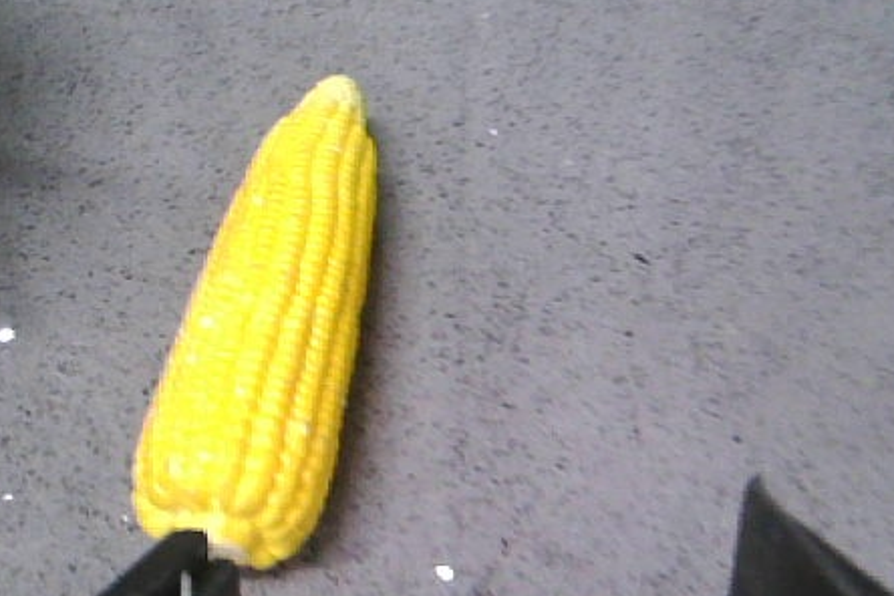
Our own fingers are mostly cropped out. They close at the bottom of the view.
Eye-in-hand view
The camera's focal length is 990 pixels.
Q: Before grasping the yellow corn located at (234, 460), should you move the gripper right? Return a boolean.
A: false
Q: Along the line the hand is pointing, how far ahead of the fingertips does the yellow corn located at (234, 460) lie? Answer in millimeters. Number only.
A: 119
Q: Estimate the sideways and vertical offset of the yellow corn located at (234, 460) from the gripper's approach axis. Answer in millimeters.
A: left by 59, then down by 47
